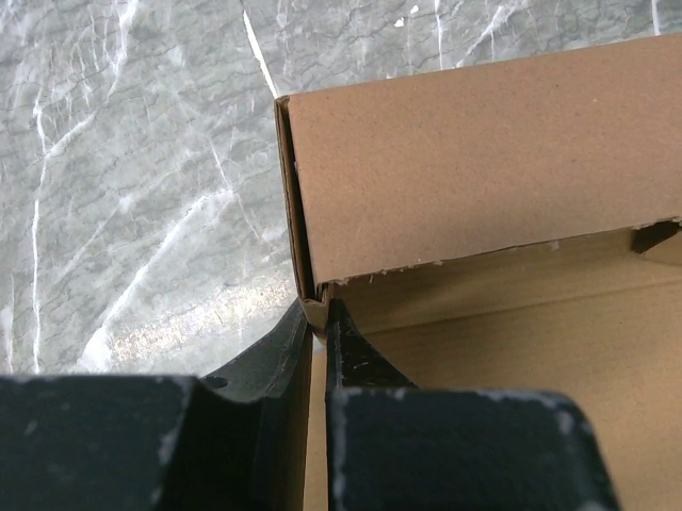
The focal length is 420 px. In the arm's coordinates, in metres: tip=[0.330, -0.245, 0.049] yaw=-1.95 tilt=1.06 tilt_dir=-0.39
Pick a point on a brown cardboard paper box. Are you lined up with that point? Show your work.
Brown cardboard paper box: at (470, 204)
Where the gripper would land if lowered straight down: (323, 307)
Gap right in the image ≈ 0.034 m
Gap up in the image ≈ 0.020 m
Image right, in the arm's axes = (cos(yaw), sin(yaw)) = (cos(-1.95), sin(-1.95)) = (-0.370, -0.929)
Image up, in the arm's axes = (-sin(yaw), cos(yaw)) = (0.929, -0.370)
Move = gap right × image right + gap up × image up = 0.034 × (-0.370, -0.929) + 0.020 × (0.929, -0.370) = (0.006, -0.039) m
New position = tip + move = (0.330, -0.245) + (0.006, -0.039) = (0.336, -0.284) m
Length of the move = √(0.006² + (-0.039)²) = 0.039 m
Lined up (within 0.02 m)? 0.039 ≥ 0.02, so no
